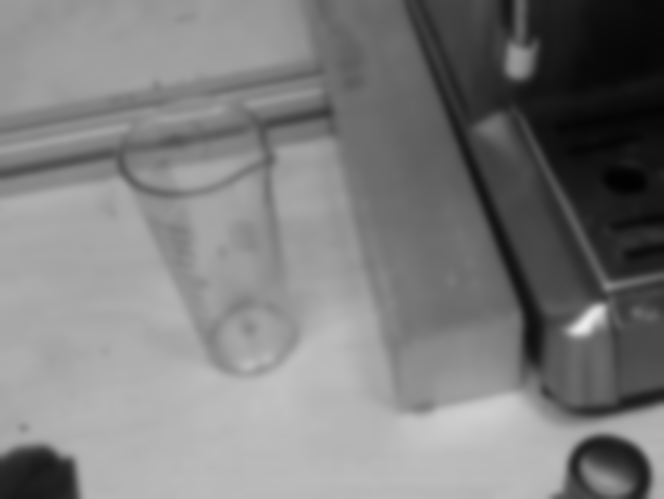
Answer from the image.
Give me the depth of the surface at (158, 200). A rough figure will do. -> Depth: 33 centimeters.
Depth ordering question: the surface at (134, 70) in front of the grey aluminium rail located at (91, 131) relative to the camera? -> No.
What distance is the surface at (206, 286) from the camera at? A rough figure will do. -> I'd say 36 centimeters.
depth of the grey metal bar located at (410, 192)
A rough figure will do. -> 40 centimeters from the camera.
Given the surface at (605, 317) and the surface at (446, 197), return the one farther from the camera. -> It's the surface at (446, 197).
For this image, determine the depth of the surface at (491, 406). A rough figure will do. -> 38 centimeters or so.
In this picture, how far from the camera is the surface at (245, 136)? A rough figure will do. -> It's 36 centimeters away.
